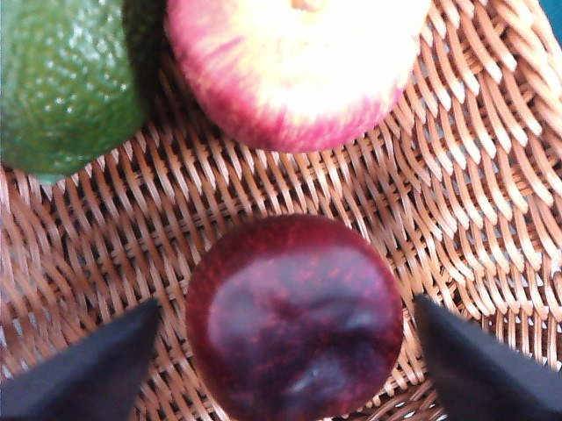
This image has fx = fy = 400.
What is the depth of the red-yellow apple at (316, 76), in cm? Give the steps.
True span: about 5.7 cm
Edges: (184, 76), (408, 76)
Apparent span = 408 - 184 = 224 px
Depth = focal length * true span / apparent span = 400 * 5.7 / 224 = 10.2 cm
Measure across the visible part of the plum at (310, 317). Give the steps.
True span: about 5.6 cm
Edges: (185, 317), (402, 317)
Apparent span = 402 - 185 = 217 px
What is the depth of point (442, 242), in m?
0.16
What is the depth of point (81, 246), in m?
0.14
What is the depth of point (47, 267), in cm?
13.5
